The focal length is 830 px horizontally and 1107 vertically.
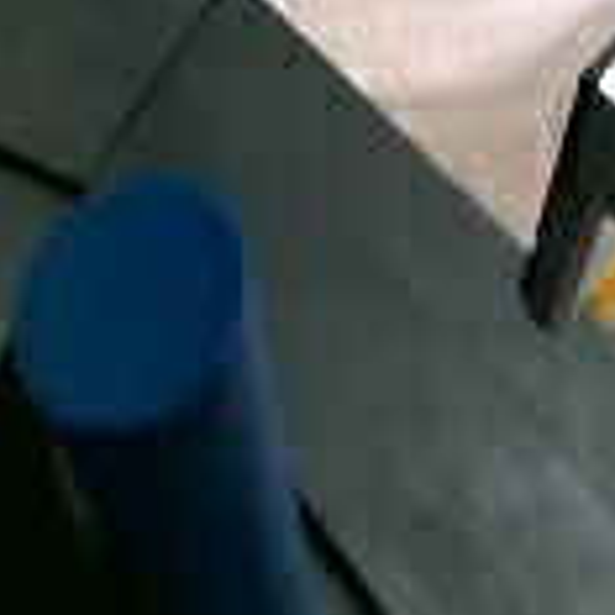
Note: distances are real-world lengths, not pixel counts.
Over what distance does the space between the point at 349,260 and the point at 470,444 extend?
11.6 centimetres

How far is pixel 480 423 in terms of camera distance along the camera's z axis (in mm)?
443

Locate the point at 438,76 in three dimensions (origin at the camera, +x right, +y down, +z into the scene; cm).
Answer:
(10.4, -13.8, 64.6)

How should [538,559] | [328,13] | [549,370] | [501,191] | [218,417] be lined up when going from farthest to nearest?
[328,13]
[501,191]
[549,370]
[538,559]
[218,417]

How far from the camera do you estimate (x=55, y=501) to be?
0.190 m

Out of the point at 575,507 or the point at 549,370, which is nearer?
the point at 575,507

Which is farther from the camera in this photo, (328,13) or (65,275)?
(328,13)

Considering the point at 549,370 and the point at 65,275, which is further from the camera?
the point at 549,370

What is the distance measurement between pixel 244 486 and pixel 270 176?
0.396 meters

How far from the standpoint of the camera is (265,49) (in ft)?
1.997

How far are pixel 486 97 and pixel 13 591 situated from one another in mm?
505

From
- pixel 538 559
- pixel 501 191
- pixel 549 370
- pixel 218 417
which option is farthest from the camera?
pixel 501 191

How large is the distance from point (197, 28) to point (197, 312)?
520 mm

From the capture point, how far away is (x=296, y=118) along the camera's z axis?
568 mm

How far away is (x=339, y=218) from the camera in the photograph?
0.519 meters

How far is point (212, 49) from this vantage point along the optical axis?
609mm

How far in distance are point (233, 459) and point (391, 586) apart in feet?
0.874

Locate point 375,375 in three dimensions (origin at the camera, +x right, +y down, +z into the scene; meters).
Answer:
(0.038, 0.028, 0.456)

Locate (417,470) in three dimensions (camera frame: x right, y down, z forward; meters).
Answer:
(0.056, 0.062, 0.426)

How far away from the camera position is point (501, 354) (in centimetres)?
46.6

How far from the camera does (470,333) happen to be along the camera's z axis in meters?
0.474

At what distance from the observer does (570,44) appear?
0.595 meters

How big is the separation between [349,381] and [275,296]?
62mm
